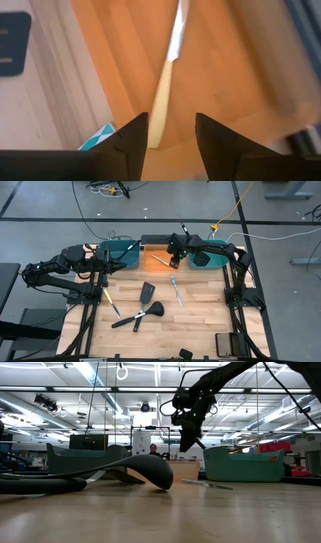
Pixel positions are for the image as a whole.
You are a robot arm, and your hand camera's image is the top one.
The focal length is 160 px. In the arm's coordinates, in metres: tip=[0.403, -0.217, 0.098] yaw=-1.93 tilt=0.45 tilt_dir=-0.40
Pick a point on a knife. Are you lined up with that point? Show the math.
Knife: pixel (164, 95)
Spot straight below the gripper: (166, 113)
Offset right in the picture ≈ -0.002 m
Offset up in the picture ≈ 0.022 m
Picture right, in the arm's axes = (cos(yaw), sin(yaw)) = (cos(-1.93), sin(-1.93)) = (-0.352, -0.936)
Picture up, in the arm's axes = (-sin(yaw), cos(yaw)) = (0.936, -0.352)
Move = offset right × picture right + offset up × picture up = -0.002 × (-0.352, -0.936) + 0.022 × (0.936, -0.352) = (0.021, -0.006) m
Goal = tip + move = (0.403, -0.217) + (0.021, -0.006) = (0.424, -0.223) m
Distance to move = √(0.021² + (-0.006)²) = 0.022 m
Lined up (within 0.02 m)? 0.022 ≥ 0.02, so no
